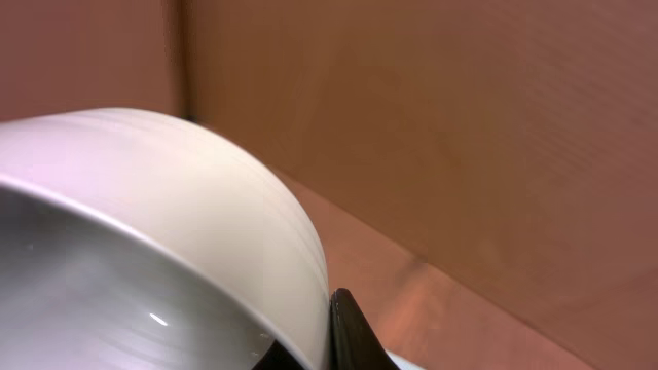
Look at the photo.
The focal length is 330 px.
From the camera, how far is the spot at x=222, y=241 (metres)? 0.064 metres
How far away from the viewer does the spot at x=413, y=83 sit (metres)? 0.304 metres
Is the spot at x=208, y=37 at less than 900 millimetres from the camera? Yes
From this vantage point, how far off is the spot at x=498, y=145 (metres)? 0.300 metres
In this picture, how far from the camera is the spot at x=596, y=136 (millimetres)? 260 millimetres
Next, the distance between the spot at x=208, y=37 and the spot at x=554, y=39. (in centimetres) 34.1 centimetres
